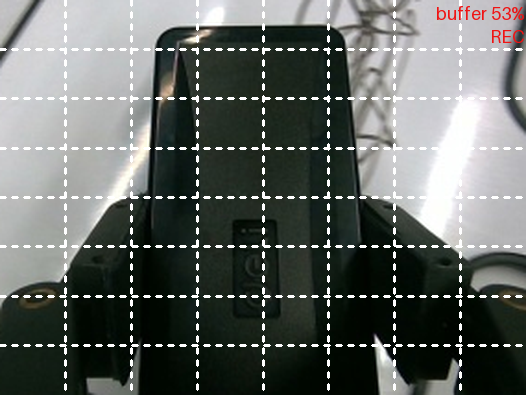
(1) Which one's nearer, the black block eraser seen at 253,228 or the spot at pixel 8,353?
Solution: The spot at pixel 8,353.
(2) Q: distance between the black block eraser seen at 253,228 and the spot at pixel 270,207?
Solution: 0.2 inches.
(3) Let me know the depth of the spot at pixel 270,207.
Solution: 3.2 inches.
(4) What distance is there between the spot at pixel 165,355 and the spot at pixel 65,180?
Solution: 2.9 inches.
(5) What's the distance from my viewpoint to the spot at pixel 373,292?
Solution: 3.2 inches.
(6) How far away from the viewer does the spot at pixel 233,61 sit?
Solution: 3.6 inches.
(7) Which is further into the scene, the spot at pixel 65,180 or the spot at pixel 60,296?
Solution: The spot at pixel 65,180.
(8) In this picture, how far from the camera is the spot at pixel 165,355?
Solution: 2.8 inches.
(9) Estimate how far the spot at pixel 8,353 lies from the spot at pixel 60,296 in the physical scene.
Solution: 0.5 inches.
